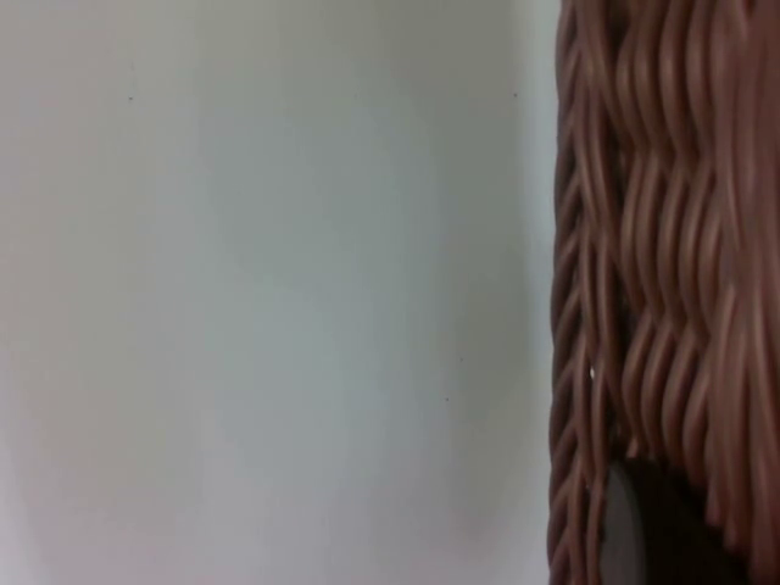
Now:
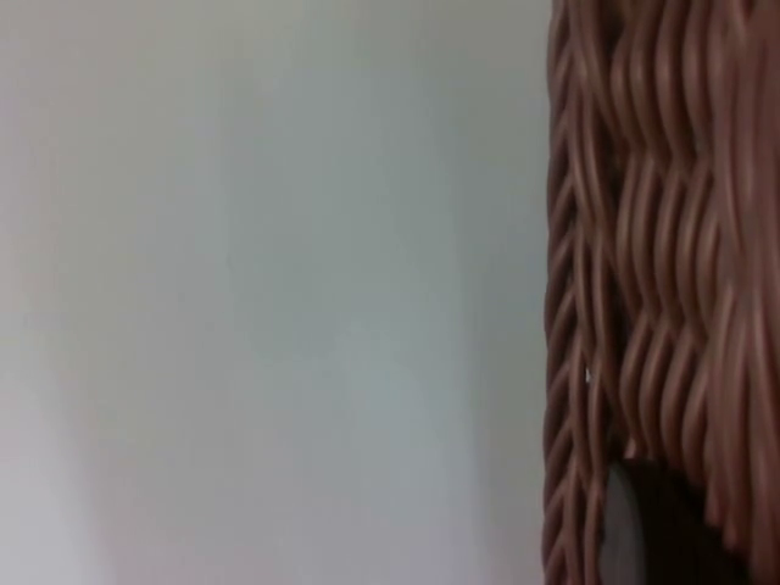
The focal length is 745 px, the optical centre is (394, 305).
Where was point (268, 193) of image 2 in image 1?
[172, 30]
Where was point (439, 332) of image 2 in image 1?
[352, 194]
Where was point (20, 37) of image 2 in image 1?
out of view
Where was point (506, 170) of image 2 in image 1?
[424, 33]
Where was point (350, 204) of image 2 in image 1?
[260, 51]
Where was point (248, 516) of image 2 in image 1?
[151, 362]
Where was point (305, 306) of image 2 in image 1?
[211, 154]
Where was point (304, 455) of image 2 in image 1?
[210, 306]
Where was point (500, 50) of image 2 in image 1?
out of view
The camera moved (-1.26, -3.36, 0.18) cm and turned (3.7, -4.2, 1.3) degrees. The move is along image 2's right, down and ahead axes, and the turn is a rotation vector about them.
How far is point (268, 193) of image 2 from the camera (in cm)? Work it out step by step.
In image 1: (172, 30)
Lens distortion: small
Corrected for the turn = (172, 30) rotated by (-3.7, 4.2, -1.3) degrees = (229, 92)
Disparity in y = 92 - 193 = -101 px
Pixels from centre = 92 - 305 = -213 px
Depth = (focal length × move down - pixels from centre × move ahead) / disparity = (745 × (-3.36) - (-213) × 0.18) / (-101) = (-2503.2 - (-38.34)) / (-101) = -2464.86 / (-101) = 24.4 cm
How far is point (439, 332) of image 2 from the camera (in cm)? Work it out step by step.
In image 1: (352, 194)
Lens distortion: small
Corrected for the turn = (352, 194) rotated by (-3.7, 4.2, -1.3) degrees = (405, 243)
Disparity in y = 243 - 332 = -89 px
Pixels from centre = 243 - 305 = -62 px
Depth = (focal length × move down - pixels from centre × move ahead) / disparity = (745 × (-3.36) - (-62) × 0.18) / (-89) = (-2503.2 - (-11.16)) / (-89) = -2492.04 / (-89) = 28.0 cm
